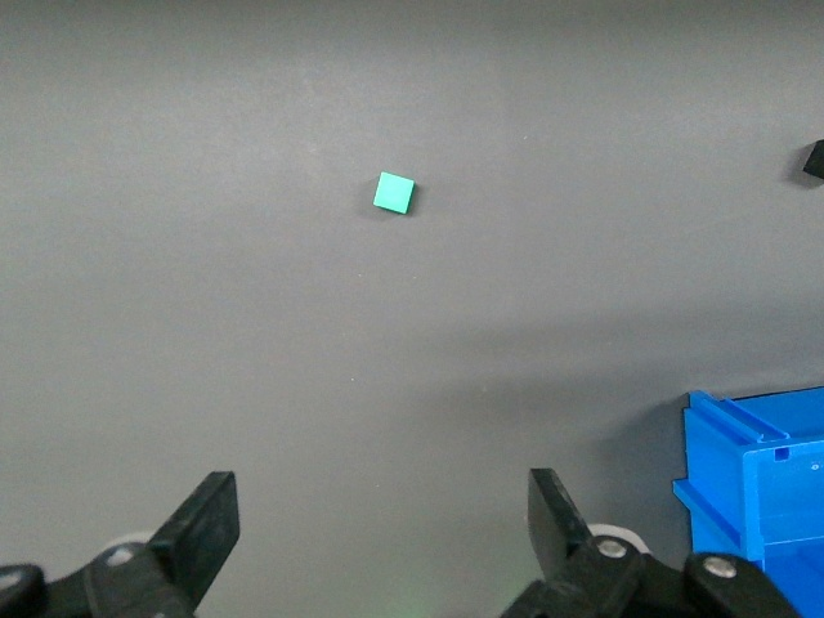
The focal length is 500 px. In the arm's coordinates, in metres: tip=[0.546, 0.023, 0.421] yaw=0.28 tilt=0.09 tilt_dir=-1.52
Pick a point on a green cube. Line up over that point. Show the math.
Green cube: at (394, 193)
Where the gripper would land: (414, 304)
Error right in the picture ≈ -0.019 m
Error up in the picture ≈ 0.125 m
Picture right, in the arm's axes = (cos(yaw), sin(yaw)) = (cos(0.28), sin(0.28)) = (0.961, 0.276)
Picture up, in the arm's axes = (-sin(yaw), cos(yaw)) = (-0.276, 0.961)
Move = error right × picture right + error up × picture up = -0.019 × (0.961, 0.276) + 0.125 × (-0.276, 0.961) = (-0.053, 0.115) m
Goal = tip + move = (0.546, 0.023) + (-0.053, 0.115) = (0.493, 0.138) m
Length of the move = √((-0.053)² + 0.115²) = 0.127 m
Already lined up (within 0.02 m)? 0.127 ≥ 0.02, so no
